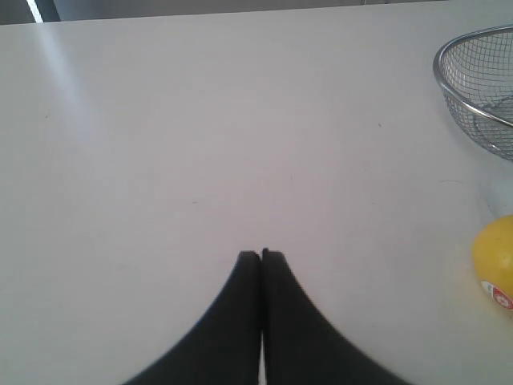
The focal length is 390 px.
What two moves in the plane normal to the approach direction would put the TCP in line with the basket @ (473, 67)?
Right: 22 centimeters / up: 3 centimeters.
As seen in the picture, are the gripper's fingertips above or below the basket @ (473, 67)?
Below.
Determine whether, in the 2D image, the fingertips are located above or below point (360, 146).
Below.
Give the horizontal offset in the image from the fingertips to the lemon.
Right: 14 centimeters.
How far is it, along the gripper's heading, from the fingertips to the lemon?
10 centimeters.
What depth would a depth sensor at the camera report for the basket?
41 centimeters.
